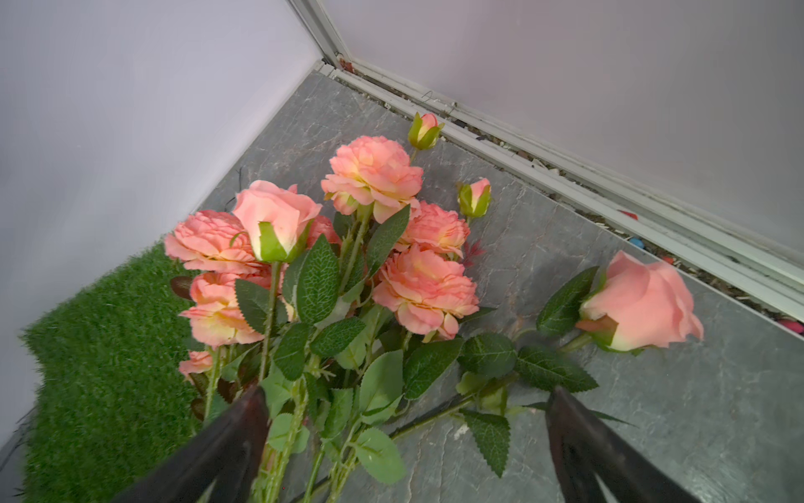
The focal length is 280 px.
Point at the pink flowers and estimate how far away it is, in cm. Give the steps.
Pixel: (374, 174)
Edge pixels: (331, 165), (418, 191)
Apparent size = √((418 − 331)² + (191 − 165)²) = 91 px
Physical size ≈ 6.6 cm
Depth = focal length × physical size / apparent size = 280 × 6.6 / 91 = 20.3 cm
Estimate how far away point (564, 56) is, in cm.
23.2
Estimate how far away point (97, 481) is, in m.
0.322
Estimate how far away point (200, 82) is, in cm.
37.8
